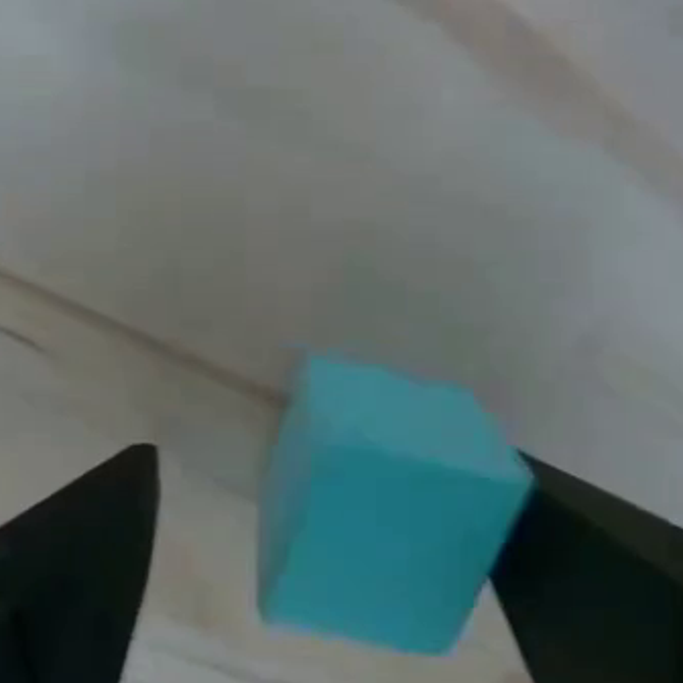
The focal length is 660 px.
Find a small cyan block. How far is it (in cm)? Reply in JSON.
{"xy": [397, 486], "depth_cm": 8.4}
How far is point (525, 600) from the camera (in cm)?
8.9
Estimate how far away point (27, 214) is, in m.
0.101
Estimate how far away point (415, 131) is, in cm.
9.8
